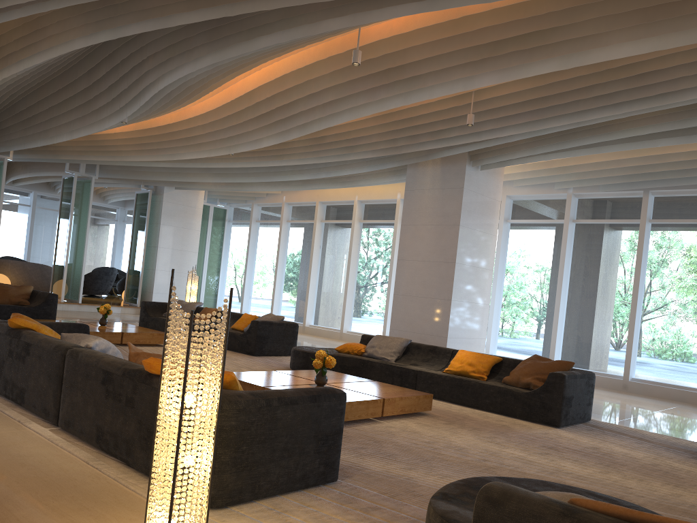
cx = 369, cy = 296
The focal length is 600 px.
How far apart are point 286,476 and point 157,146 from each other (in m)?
10.4

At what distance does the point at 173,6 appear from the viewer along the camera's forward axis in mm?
5618

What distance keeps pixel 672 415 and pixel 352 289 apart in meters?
8.44

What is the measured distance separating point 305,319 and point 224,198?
4877mm

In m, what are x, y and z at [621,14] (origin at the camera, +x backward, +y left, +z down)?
(-5.14, -2.14, -2.40)

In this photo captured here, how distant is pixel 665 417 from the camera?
26.1ft

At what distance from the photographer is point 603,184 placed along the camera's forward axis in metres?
10.7

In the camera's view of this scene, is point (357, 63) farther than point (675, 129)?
No

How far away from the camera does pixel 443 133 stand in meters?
8.82

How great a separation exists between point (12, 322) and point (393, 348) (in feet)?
15.4

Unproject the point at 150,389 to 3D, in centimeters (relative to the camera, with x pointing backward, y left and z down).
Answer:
(-344, 125, 53)

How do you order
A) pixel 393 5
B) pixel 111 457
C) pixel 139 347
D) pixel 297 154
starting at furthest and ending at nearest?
pixel 297 154 → pixel 139 347 → pixel 393 5 → pixel 111 457

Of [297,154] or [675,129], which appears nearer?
[675,129]

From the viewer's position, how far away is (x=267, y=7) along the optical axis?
16.8 ft

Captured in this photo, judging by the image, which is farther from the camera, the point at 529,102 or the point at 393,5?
the point at 529,102

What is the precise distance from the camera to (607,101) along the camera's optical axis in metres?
6.75

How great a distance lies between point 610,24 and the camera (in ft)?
17.0

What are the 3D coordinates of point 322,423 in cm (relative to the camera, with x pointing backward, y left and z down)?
(-353, 27, 74)

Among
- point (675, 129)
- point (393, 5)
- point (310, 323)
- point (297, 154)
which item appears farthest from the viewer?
point (310, 323)

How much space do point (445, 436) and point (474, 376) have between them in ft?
6.93

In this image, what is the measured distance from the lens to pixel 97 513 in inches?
114

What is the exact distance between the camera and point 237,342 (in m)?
9.90

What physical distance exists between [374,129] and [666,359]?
6.25 metres
